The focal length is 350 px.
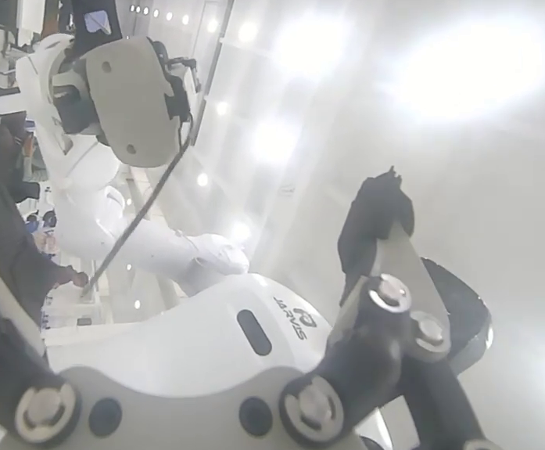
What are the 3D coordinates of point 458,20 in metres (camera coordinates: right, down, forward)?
(2.148, -2.494, 4.480)

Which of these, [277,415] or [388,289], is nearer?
[277,415]

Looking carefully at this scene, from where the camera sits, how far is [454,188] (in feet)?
15.751

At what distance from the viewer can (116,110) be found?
0.549 ft

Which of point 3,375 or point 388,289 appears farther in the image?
point 388,289

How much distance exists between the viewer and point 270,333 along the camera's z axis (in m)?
0.494

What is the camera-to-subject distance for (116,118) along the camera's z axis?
0.169 metres

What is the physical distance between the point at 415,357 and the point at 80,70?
7.08 inches

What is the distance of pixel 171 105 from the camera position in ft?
0.560

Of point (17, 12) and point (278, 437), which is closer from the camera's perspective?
point (278, 437)

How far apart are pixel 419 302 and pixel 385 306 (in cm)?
1.4

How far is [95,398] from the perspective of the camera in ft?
0.202

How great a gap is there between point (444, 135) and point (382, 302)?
5189 mm

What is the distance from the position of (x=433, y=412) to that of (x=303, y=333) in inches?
17.11

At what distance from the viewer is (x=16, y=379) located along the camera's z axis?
65mm

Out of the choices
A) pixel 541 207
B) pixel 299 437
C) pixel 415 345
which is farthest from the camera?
pixel 541 207

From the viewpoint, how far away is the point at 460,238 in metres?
4.868

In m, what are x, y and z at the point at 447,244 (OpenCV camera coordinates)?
(1.987, 0.147, 4.943)

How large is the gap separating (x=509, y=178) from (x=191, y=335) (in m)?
4.868

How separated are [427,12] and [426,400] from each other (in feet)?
18.398

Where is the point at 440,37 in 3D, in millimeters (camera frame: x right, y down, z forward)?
(1989, -2350, 4587)

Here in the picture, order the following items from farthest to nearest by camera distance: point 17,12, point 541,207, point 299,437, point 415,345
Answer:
1. point 541,207
2. point 17,12
3. point 415,345
4. point 299,437

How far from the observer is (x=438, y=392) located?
8.8 centimetres
